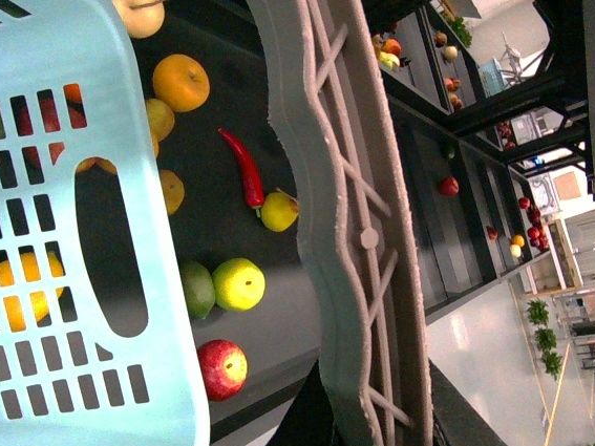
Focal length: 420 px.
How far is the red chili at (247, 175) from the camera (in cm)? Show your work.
Actual size: about 13.3 cm
Endpoints: (231, 134), (260, 207)
Size in pixels = sqrt((260 - 231)^2 + (207 - 134)^2) = 79 px
Distance from the camera = focal length * actual size / size in pixels = 420 * 13.3 / 79 = 70.7 cm
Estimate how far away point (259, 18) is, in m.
0.07
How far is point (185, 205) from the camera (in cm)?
60.7
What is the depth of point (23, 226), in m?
0.26
